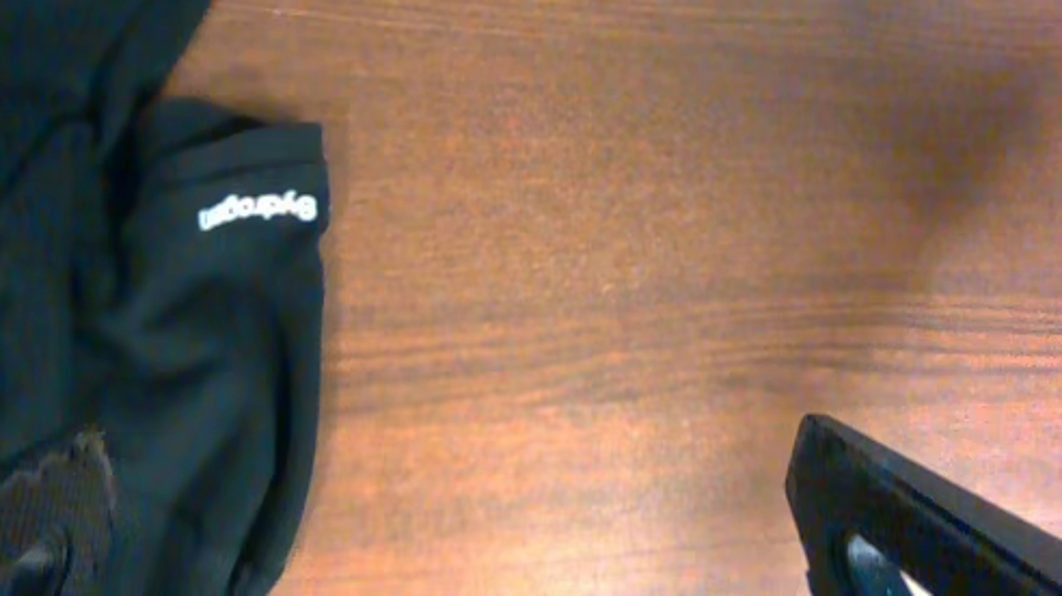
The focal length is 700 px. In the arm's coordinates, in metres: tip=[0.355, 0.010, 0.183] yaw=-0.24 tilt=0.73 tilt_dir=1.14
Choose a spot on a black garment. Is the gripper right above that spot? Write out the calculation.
Black garment: pixel (9, 301)
Where the gripper would land: (369, 415)
Offset right in the image ≈ -0.128 m
Offset up in the image ≈ 0.038 m
Image right, in the arm's axes = (cos(yaw), sin(yaw)) = (cos(-0.24), sin(-0.24)) = (0.971, -0.238)
Image up, in the arm's axes = (-sin(yaw), cos(yaw)) = (0.238, 0.971)
Move = offset right × image right + offset up × image up = -0.128 × (0.971, -0.238) + 0.038 × (0.238, 0.971) = (-0.115, 0.067) m
Goal = tip + move = (0.355, 0.010) + (-0.115, 0.067) = (0.240, 0.077) m
Distance to move = √((-0.115)² + 0.067²) = 0.133 m
Lined up (within 0.02 m)? 0.133 ≥ 0.02, so no
